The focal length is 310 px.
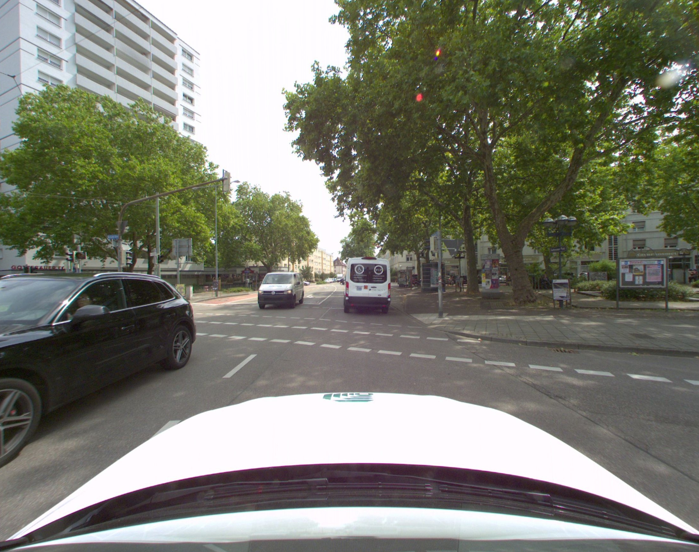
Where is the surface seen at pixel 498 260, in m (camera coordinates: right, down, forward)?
(9.12, -0.94, 19.25)

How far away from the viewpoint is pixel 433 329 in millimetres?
9481

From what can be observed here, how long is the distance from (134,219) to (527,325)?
3339cm

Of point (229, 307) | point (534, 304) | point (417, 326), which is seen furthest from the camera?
point (229, 307)

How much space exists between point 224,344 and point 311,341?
2.04 metres

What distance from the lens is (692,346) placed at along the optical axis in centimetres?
647

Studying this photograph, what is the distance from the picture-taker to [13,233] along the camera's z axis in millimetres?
24855

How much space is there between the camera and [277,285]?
1635 centimetres

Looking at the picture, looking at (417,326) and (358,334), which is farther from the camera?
(417,326)

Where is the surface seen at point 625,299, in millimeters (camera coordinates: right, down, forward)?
(12902, 1073, 14790)

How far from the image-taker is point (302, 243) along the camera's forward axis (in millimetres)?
50838

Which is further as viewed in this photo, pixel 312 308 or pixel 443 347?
pixel 312 308

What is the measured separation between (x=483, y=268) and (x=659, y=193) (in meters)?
35.2

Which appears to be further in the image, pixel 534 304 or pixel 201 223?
pixel 201 223

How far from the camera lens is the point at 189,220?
30779mm

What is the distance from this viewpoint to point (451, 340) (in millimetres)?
7828

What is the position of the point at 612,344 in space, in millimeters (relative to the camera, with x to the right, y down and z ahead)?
(5709, 1467, 6848)

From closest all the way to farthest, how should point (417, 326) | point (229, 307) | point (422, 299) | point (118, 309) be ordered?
point (118, 309), point (417, 326), point (229, 307), point (422, 299)

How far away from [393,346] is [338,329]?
101 inches

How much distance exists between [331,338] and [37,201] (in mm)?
34032

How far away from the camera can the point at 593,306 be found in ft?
42.5

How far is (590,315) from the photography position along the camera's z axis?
10.8 m

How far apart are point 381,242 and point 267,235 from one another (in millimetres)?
21414
